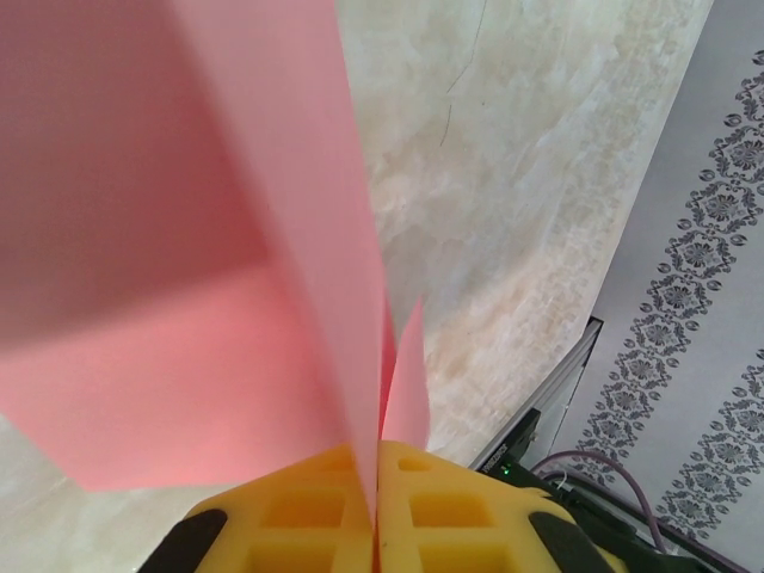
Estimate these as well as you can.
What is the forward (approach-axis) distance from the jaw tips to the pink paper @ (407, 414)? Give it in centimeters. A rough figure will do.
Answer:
12 cm ahead.
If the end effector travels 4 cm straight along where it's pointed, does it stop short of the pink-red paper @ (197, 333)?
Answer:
no
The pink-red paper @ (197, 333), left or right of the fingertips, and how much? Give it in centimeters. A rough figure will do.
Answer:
My estimate is 4 cm left.
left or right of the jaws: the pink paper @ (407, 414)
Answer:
Easy: right.
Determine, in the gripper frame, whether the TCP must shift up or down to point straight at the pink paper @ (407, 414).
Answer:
The gripper should go down.
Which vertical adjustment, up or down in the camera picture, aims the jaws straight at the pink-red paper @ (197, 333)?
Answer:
Shift up.
